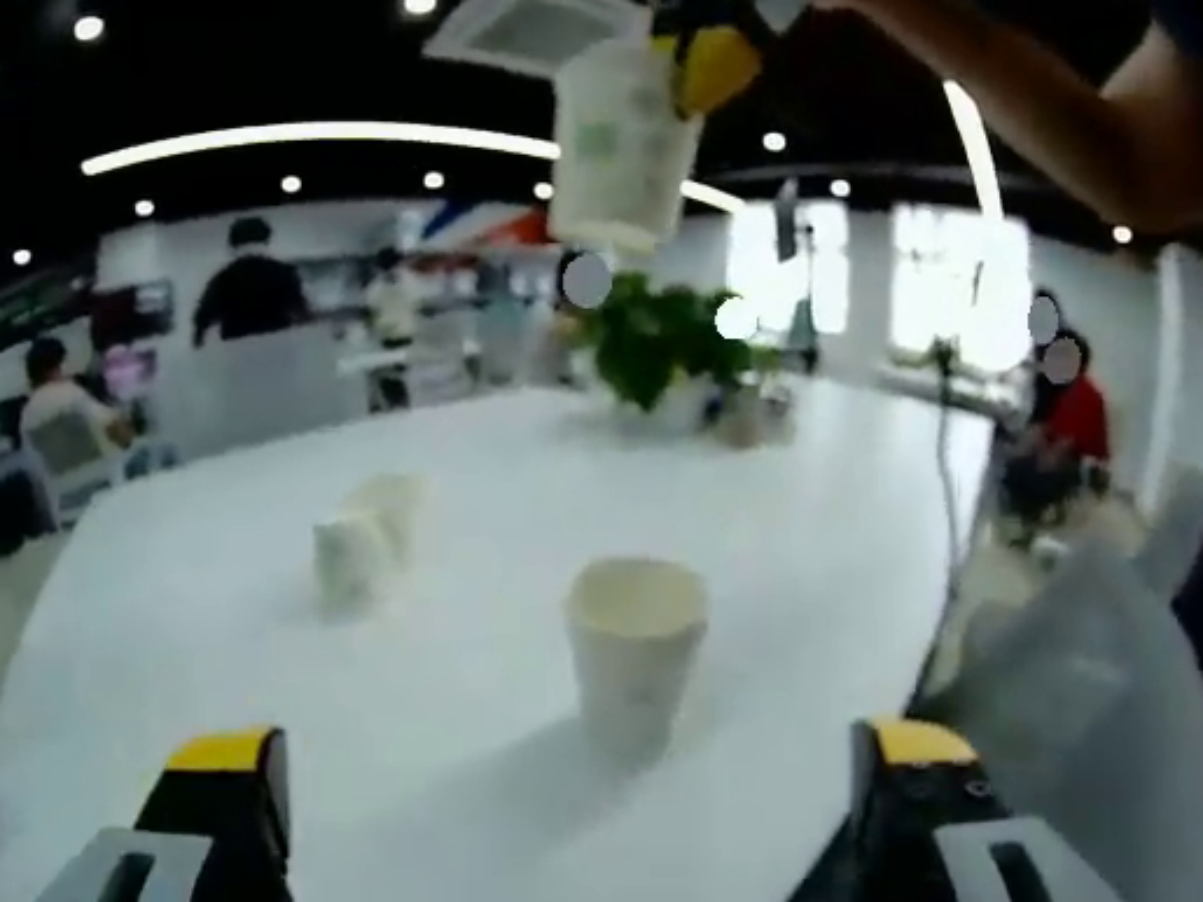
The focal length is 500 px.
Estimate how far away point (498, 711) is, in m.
0.294
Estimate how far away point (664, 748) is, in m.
0.261
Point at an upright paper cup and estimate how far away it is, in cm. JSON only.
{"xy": [636, 648], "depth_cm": 21.6}
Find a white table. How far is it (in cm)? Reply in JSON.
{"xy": [225, 646], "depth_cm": 34.1}
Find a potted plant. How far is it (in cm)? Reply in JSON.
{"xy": [664, 349], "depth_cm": 79.1}
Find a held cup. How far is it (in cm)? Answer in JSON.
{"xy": [620, 143], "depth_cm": 15.2}
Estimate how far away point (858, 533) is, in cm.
50.3
